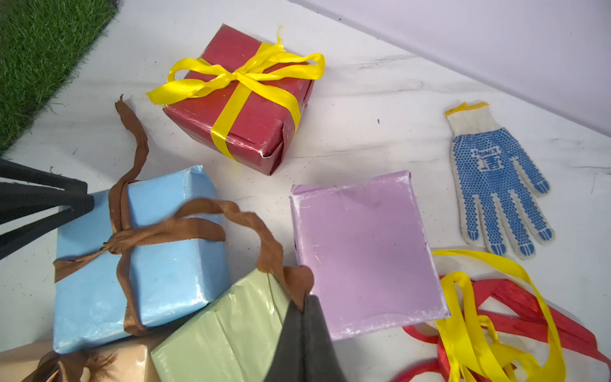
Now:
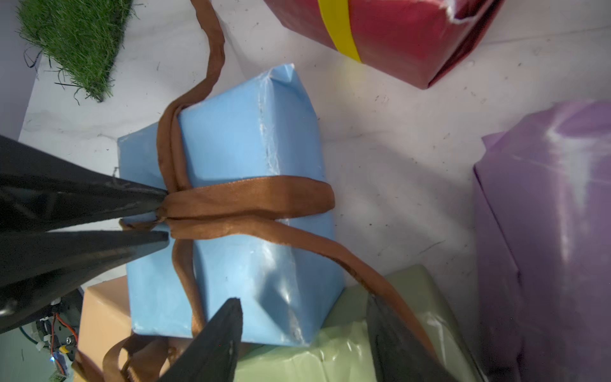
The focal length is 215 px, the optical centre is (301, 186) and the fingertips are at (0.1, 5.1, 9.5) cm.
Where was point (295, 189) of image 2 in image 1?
[203, 225]
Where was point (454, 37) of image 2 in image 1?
[267, 160]
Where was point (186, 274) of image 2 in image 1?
[126, 280]
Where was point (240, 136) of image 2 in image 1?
[170, 199]
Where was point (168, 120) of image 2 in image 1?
[119, 188]
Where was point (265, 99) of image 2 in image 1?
[187, 181]
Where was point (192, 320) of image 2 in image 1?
[125, 317]
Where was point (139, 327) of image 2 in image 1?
[64, 344]
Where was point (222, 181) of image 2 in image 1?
[156, 224]
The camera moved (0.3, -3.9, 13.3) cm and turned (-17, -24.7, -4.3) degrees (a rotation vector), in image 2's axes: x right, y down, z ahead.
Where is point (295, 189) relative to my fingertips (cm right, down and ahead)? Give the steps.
Same point in image 1: (203, 225)
Lens distortion: small, but non-square pixels can throw off triangulation
Depth ≈ 10.8 cm
Right of the camera = (x − centre x) × depth ÷ focal length = (295 − 301) × 10.8 ÷ 215 = -0.3 cm
Down from the camera = (y − centre y) × depth ÷ focal length = (189 − 186) × 10.8 ÷ 215 = 0.2 cm
From the fingertips = (right, down, depth) − fingertips = (-0.3, 0.2, 10.8) − (0.1, 5.1, 9.5) = (-0.4, -4.9, 1.3) cm
Between the fingers? no
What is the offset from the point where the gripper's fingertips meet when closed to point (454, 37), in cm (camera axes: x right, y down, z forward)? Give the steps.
Same point in image 1: (267, 160)
Lens distortion: small
With the camera's turn undone = (267, 160) rotated by (17, 24.7, 4.3) degrees = (368, 89)
Parallax in x = 368 − 454 = -86 px
Pixels from centre = 368 − 301 = 67 px
Depth = (focal length × move right − pixels from centre × move ahead) ÷ parallax = (215 × 0.3 − 67 × 13.3) ÷ (-86) = (64.5 − 891.1) ÷ (-86) = -826.6 ÷ (-86) = 9.6 cm
Right of the camera ≈ 6.9 cm
Down from the camera ≈ -6.2 cm
From the fingertips = (right, down, depth) − fingertips = (6.9, -6.2, 9.6) − (0.1, 5.1, 9.5) = (6.8, -11.3, 0.1) cm
Between the fingers? no
